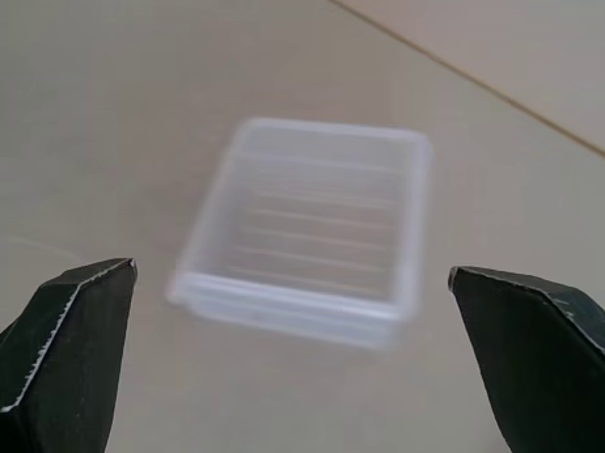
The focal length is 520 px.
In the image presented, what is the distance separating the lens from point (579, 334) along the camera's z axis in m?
0.071

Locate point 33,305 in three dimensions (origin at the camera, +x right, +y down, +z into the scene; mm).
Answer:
(-37, 11, 68)

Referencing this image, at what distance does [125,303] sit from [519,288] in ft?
0.224

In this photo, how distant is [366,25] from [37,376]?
382mm

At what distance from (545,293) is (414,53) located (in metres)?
0.322

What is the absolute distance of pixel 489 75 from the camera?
0.352 meters

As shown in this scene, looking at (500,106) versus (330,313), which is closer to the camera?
(330,313)

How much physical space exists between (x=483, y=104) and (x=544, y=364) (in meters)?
0.285

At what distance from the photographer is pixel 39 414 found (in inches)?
2.29

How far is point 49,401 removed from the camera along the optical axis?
0.199 feet

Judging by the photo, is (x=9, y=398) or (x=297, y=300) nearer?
(x=9, y=398)

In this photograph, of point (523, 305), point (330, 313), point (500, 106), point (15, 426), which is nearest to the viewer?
point (15, 426)

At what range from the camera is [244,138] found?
0.319 m

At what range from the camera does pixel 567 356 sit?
7.2cm

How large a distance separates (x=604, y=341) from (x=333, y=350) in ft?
0.564

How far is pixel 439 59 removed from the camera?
365 mm

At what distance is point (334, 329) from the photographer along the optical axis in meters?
0.238

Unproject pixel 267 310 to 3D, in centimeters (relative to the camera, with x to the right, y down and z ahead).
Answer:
(-1.6, 4.0, 24.2)

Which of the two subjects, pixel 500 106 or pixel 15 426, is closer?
pixel 15 426

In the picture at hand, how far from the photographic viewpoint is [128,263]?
0.098 metres

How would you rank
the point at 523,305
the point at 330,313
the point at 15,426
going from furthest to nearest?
the point at 330,313, the point at 523,305, the point at 15,426

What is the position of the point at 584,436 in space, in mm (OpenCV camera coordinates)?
(36, 27, 70)
